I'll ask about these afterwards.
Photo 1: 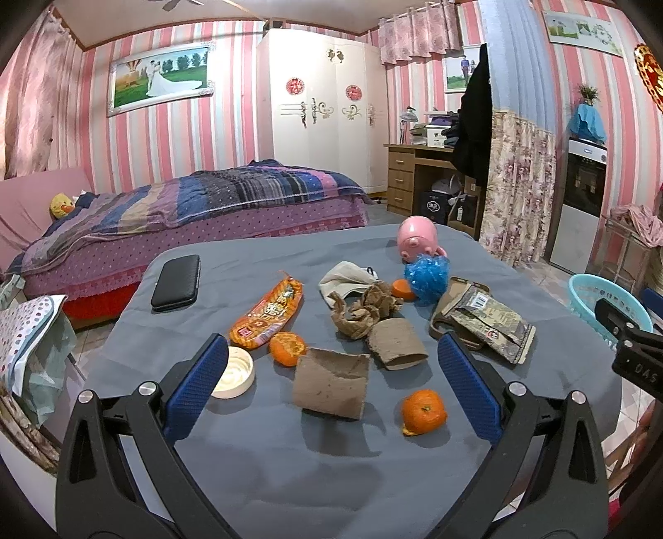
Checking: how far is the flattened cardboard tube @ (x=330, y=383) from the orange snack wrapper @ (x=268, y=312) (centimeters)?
17.0 cm.

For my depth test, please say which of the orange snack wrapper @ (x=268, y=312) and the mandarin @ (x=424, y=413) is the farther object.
The orange snack wrapper.

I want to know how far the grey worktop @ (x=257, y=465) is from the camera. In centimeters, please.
15.0 cm.

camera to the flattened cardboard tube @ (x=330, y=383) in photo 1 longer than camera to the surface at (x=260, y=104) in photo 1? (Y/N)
N.

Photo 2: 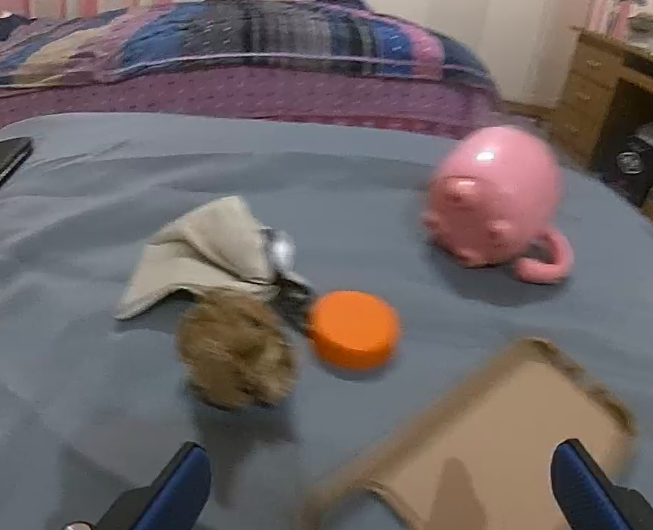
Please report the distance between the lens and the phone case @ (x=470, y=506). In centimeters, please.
13.3 cm.

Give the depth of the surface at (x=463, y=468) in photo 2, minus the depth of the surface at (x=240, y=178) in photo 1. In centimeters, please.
-121.8 cm.

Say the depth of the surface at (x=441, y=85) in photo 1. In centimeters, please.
213.9 cm.

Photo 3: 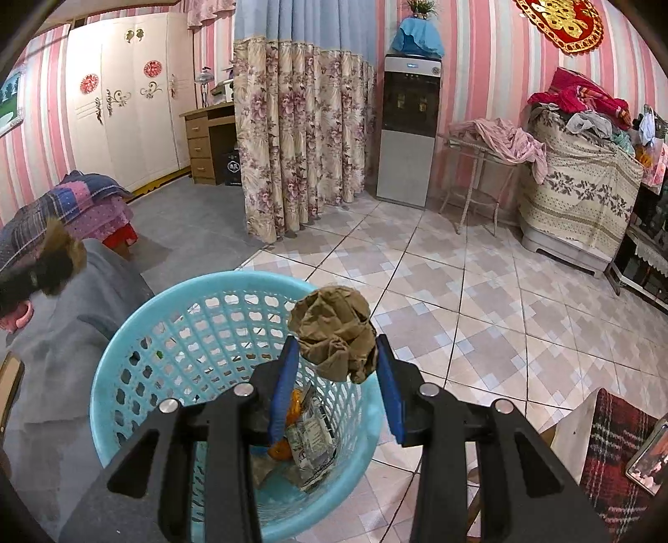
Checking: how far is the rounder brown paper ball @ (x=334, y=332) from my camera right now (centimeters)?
11.3 cm.

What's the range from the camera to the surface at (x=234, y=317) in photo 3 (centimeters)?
28.5 cm.

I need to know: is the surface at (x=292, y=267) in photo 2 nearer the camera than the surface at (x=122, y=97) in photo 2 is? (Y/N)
Y.

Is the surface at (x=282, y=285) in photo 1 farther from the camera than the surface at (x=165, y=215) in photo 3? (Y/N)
N.

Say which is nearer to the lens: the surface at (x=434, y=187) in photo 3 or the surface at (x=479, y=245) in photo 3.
The surface at (x=479, y=245) in photo 3.

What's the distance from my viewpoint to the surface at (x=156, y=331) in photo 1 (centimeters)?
28.5 cm.

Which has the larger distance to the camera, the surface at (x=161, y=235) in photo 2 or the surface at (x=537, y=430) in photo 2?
The surface at (x=161, y=235) in photo 2.

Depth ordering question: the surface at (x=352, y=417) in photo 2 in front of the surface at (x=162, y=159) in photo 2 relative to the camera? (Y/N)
Y.

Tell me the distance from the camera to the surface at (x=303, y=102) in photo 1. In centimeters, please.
234.4 cm.

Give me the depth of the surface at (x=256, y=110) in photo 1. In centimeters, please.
263.8 cm.

